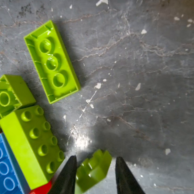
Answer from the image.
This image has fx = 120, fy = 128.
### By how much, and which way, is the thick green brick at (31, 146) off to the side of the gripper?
54 mm left.

